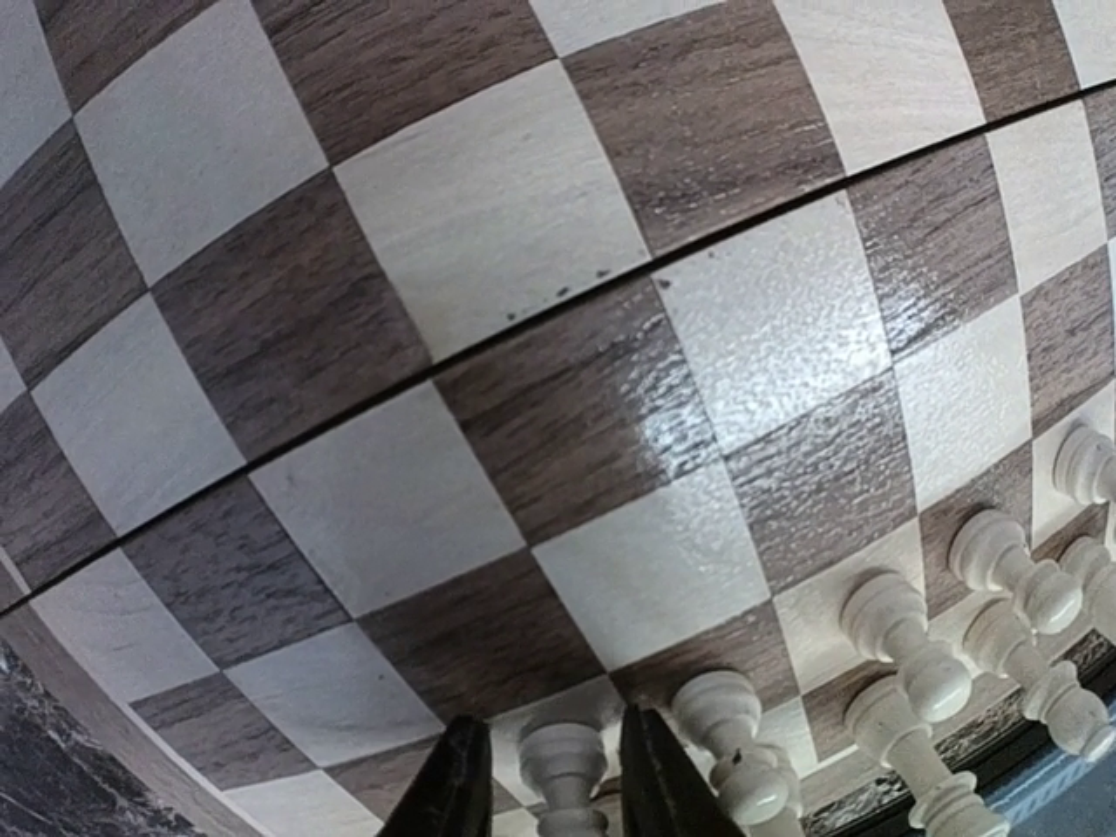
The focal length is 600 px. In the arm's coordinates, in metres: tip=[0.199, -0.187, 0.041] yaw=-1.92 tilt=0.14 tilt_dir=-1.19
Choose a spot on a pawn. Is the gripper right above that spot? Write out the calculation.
Pawn: pixel (884, 623)
Where the gripper would land: (557, 736)
Offset right in the image: about 0.056 m
Offset up in the image: about 0.019 m
Image right, in the arm's axes = (cos(yaw), sin(yaw)) = (cos(-1.92), sin(-1.92)) = (-0.342, -0.940)
Image up, in the arm's axes = (-sin(yaw), cos(yaw)) = (0.940, -0.342)
Move = offset right * image right + offset up * image up = 0.056 * (-0.342, -0.940) + 0.019 * (0.940, -0.342) = (-0.001, -0.059) m
Target = tip + move = (0.199, -0.187) + (-0.001, -0.059) = (0.198, -0.246) m
Length of the move = sqrt((-0.001)^2 + (-0.059)^2) = 0.059 m
Lined up (within 0.02 m)? 0.059 >= 0.02, so no
